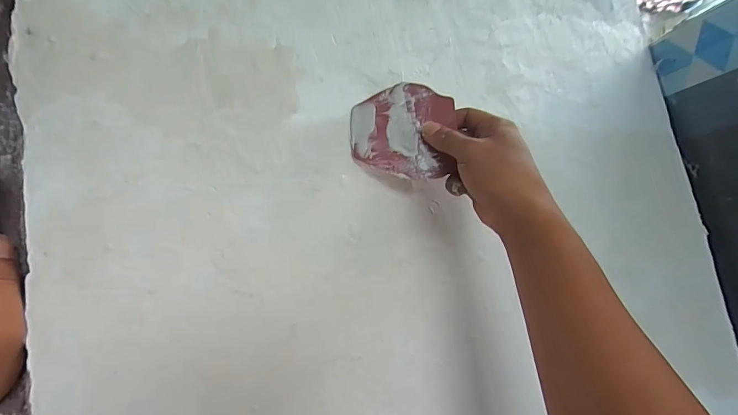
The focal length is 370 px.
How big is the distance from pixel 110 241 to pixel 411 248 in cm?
25.0

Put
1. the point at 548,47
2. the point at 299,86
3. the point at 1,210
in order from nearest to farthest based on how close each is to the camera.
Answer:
the point at 1,210
the point at 299,86
the point at 548,47

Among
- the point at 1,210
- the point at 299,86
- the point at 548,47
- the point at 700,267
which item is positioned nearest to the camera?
the point at 1,210

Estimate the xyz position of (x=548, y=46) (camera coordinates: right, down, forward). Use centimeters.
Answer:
(25.8, -23.2, 53.1)

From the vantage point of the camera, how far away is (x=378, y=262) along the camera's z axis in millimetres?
350

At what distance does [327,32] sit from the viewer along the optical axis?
1.215 feet

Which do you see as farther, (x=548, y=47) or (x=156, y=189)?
(x=548, y=47)

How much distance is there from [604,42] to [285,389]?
0.673 metres

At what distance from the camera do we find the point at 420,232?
0.377 metres

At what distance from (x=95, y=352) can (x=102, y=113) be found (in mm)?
165

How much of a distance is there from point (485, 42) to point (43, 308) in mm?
509

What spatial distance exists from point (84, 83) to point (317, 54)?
0.192 meters

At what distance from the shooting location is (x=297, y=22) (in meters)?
0.357

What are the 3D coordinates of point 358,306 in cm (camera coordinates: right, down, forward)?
(-1.0, 8.9, 33.1)

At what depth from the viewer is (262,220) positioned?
1.002 ft

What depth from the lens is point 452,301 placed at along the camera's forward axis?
376 millimetres

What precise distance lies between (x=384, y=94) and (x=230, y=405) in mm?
301

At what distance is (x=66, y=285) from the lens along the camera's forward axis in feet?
0.785

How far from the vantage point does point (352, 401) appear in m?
0.311

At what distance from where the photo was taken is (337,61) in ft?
1.213

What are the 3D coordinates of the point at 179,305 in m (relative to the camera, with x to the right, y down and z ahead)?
(-0.137, 0.071, 0.268)

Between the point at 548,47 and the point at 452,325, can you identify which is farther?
the point at 548,47

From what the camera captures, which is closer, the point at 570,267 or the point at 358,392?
the point at 570,267
